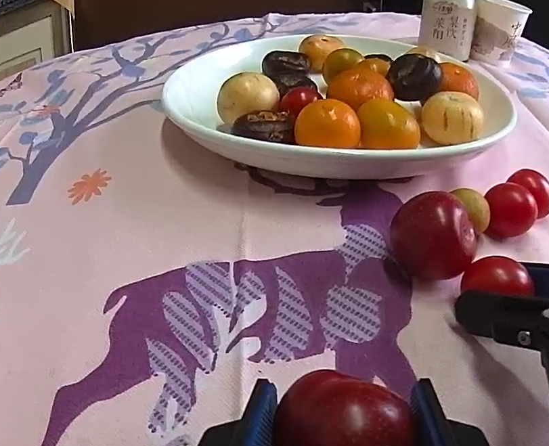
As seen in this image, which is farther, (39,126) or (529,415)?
(39,126)

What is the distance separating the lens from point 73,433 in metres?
0.130

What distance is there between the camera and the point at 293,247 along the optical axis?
200 mm

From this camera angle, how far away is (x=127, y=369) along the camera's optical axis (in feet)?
0.500

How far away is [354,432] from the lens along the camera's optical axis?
0.293 ft

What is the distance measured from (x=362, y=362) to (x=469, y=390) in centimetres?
4.3

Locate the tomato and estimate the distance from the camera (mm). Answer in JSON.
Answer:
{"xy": [497, 276], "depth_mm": 147}

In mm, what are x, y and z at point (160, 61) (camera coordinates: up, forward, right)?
(192, 454, -138)

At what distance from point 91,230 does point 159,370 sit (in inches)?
4.20

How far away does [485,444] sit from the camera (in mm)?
74

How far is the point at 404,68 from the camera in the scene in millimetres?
260

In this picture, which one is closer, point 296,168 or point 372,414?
point 372,414

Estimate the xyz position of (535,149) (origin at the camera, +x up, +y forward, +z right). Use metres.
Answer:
(0.065, 0.275, 0.197)

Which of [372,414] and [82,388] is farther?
[82,388]

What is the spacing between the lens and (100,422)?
0.440 feet

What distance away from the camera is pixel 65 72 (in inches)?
18.58

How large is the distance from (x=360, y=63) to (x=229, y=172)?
5.22 inches

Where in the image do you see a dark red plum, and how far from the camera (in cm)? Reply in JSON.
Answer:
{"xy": [345, 442], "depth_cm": 8.8}

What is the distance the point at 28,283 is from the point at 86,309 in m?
0.048
